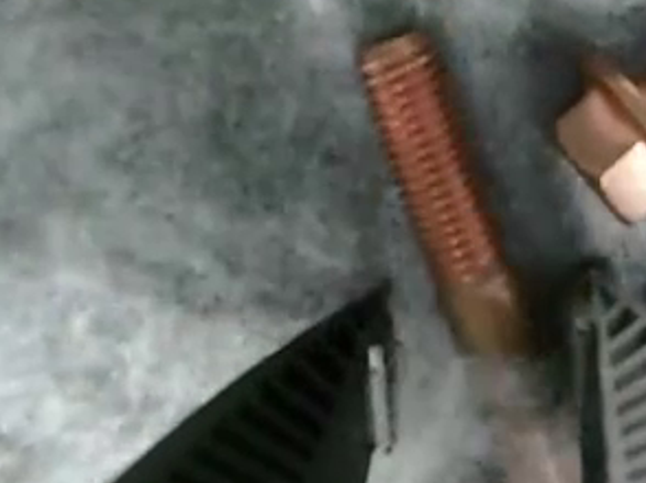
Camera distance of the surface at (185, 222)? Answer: 121 mm.
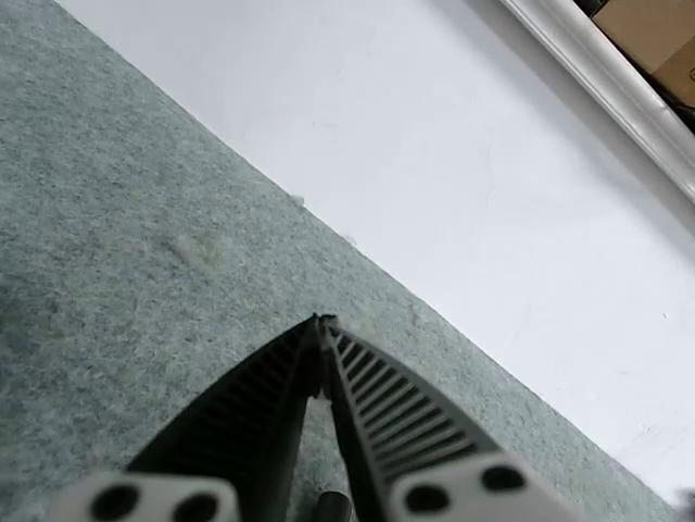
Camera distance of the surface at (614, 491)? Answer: 505 mm.
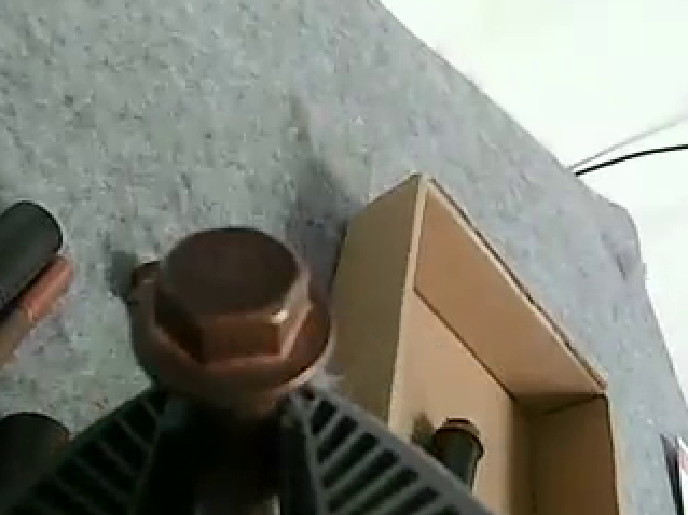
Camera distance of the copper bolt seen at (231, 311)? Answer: 105 mm.
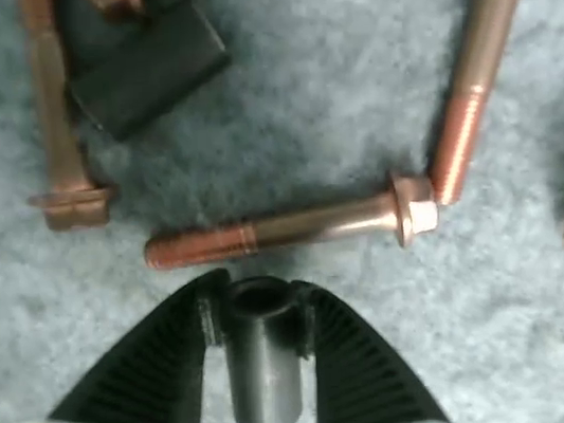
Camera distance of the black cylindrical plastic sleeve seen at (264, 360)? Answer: 110 mm.
